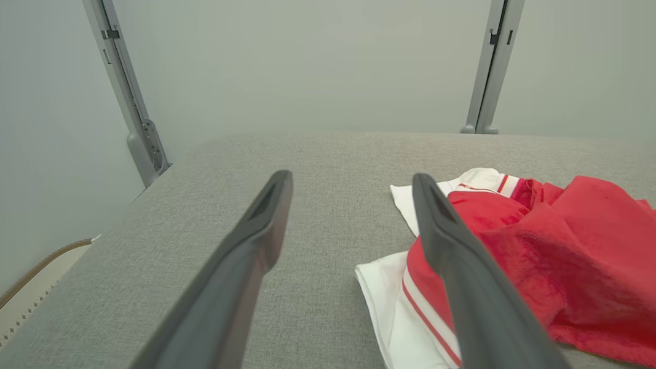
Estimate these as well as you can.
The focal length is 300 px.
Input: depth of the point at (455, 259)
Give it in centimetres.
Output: ~7.5 cm
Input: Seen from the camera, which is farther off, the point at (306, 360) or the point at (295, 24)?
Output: the point at (295, 24)
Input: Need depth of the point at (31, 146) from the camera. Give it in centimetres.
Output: ~55.8 cm
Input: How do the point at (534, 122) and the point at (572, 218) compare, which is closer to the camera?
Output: the point at (572, 218)
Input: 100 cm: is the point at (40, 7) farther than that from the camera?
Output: no
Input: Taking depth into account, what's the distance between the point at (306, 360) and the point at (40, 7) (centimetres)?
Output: ~77.9 cm
